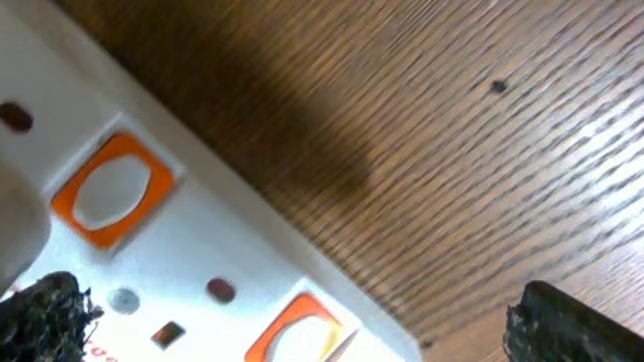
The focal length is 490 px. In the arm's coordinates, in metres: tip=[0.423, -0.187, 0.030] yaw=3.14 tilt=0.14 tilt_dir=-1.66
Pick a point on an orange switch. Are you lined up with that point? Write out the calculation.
Orange switch: pixel (120, 184)
Going straight down, the gripper lands at: (302, 238)
Offset right in the picture ≈ -0.038 m
Offset up in the picture ≈ 0.020 m
Picture right, in the arm's axes = (cos(yaw), sin(yaw)) = (cos(3.14), sin(3.14)) = (-1.000, 0.002)
Picture up, in the arm's axes = (-sin(yaw), cos(yaw)) = (-0.002, -1.000)
Move = offset right × picture right + offset up × picture up = -0.038 × (-1.000, 0.002) + 0.020 × (-0.002, -1.000) = (0.038, -0.020) m
Target = tip + move = (0.423, -0.187) + (0.038, -0.020) = (0.461, -0.207) m
Distance to move = √(0.038² + (-0.020)²) = 0.043 m
Lined up (within 0.02 m)? 0.043 ≥ 0.02, so no
